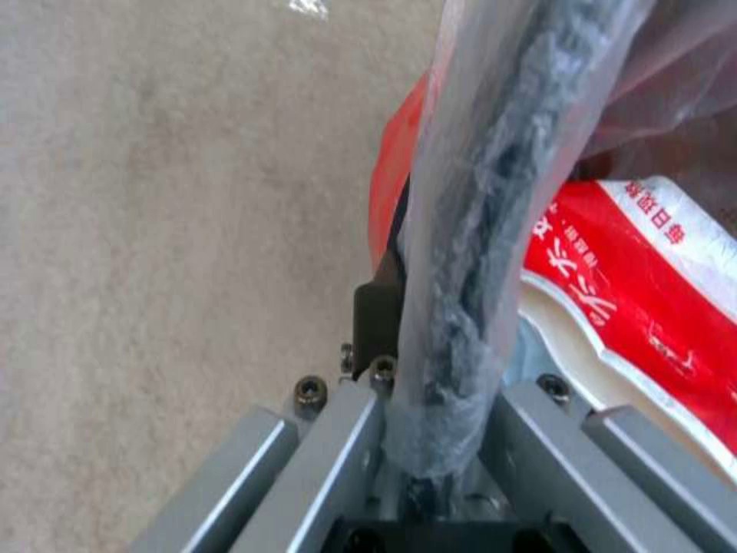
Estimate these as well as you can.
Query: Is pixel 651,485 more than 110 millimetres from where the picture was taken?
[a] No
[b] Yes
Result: a
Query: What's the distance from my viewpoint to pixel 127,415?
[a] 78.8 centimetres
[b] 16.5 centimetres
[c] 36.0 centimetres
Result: c
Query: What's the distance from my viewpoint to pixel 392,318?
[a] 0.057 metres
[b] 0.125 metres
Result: b
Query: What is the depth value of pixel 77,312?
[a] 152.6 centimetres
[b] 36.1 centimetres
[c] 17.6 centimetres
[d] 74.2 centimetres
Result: b
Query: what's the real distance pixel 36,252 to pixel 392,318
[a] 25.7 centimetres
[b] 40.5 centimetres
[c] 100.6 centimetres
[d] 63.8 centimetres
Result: b
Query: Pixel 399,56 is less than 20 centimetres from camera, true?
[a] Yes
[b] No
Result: b
